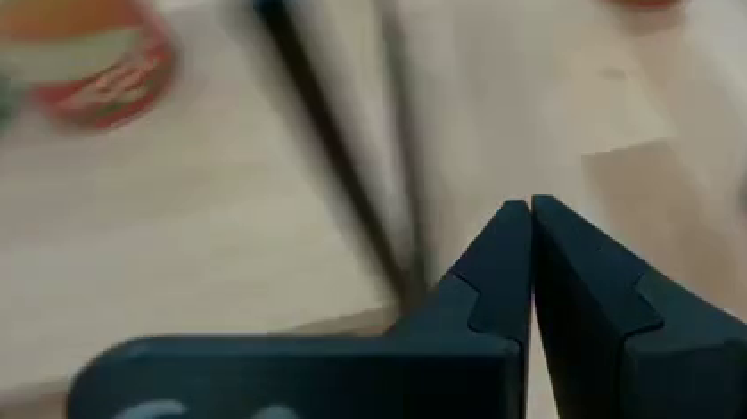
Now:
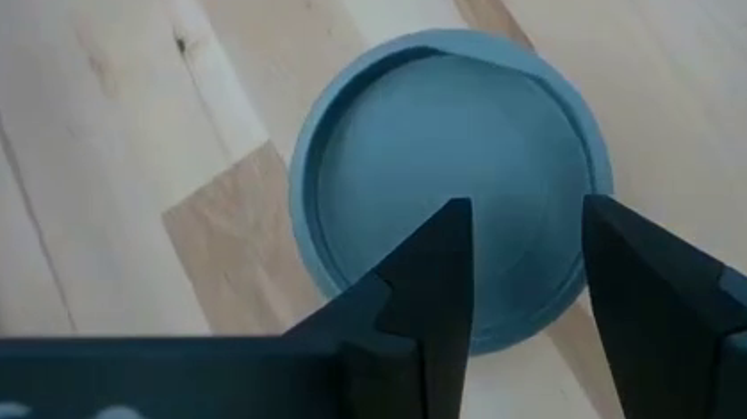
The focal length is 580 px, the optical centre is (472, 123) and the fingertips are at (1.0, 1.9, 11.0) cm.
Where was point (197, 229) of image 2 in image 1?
[606, 172]
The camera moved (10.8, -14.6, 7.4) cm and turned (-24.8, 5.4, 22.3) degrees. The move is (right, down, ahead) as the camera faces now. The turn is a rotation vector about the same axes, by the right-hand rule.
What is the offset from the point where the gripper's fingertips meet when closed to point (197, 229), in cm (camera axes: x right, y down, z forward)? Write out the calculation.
Match in image 1: (606, 172)
Lens distortion: small
Corrected for the turn = (606, 172) rotated by (24.8, -5.4, -22.3) degrees = (516, -129)
Disparity in y = -129 - 229 = -358 px
Pixels from centre = -129 - 123 = -252 px
Depth = (focal length * move down - pixels from centre * move ahead) / disparity = (580 * (-14.6) - (-252) * 7.4) / (-358) = (-8468 - (-1864.8)) / (-358) = -6603.2 / (-358) = 18.4 cm
Right of the camera = (x - centre x) * depth / focal length = (197 - 472) * 18.4 / 580 = -8.7 cm
Down from the camera = (y - centre y) * depth / focal length = (229 - 123) * 18.4 / 580 = 3.4 cm
Offset = (right, down, depth) - fingertips = (-8.7, 3.4, 18.4) - (1.0, 1.9, 11.0) = (-9.7, 1.5, 7.4) cm
Between the fingers? no
